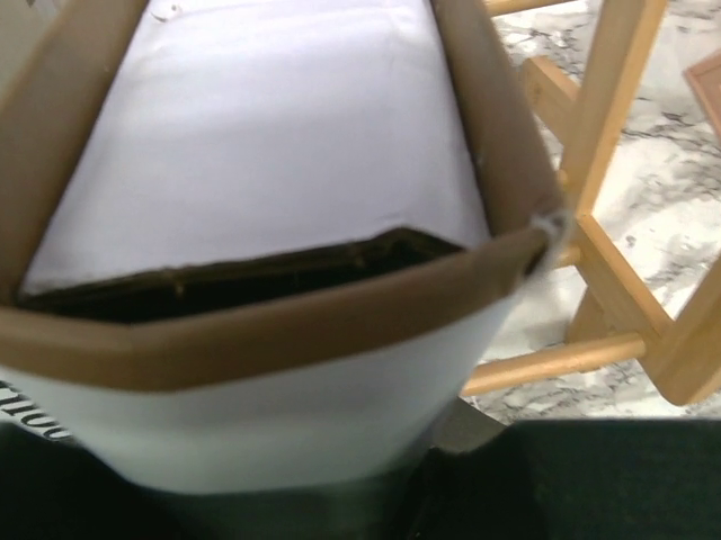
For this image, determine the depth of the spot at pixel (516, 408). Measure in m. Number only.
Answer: 0.353
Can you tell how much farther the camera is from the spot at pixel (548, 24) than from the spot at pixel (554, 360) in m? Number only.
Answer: 0.084
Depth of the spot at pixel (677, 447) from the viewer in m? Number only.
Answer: 0.034
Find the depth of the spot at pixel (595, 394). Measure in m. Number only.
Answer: 0.357
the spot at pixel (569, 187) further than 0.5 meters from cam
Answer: no
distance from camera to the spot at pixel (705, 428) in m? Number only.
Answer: 0.035
